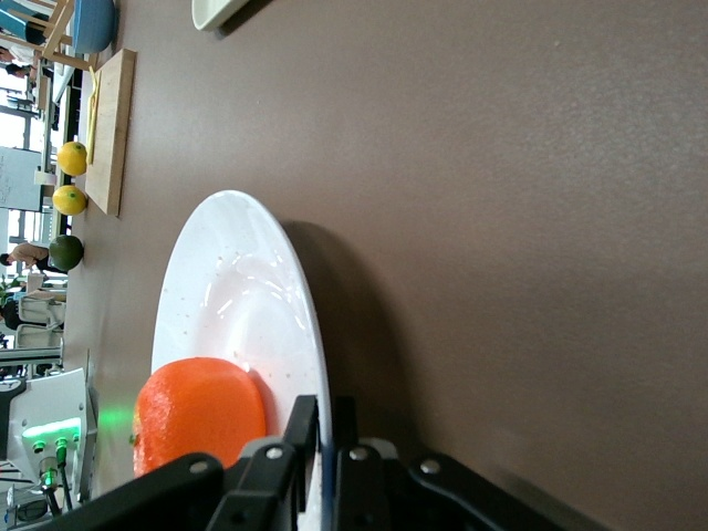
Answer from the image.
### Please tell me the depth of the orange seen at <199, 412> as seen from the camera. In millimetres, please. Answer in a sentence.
The z-distance from the camera to the orange seen at <199, 412> is 194 millimetres.

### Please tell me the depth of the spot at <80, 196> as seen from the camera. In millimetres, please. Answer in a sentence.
The z-distance from the camera to the spot at <80, 196> is 962 millimetres.

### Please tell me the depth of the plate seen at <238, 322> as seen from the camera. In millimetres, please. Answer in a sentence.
The z-distance from the camera to the plate seen at <238, 322> is 251 millimetres.

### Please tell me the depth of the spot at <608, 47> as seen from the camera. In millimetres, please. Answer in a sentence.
The z-distance from the camera to the spot at <608, 47> is 106 millimetres.

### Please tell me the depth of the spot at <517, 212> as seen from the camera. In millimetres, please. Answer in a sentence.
The z-distance from the camera to the spot at <517, 212> is 123 millimetres.

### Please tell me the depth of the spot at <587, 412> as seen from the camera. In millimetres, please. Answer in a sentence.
The z-distance from the camera to the spot at <587, 412> is 105 millimetres.

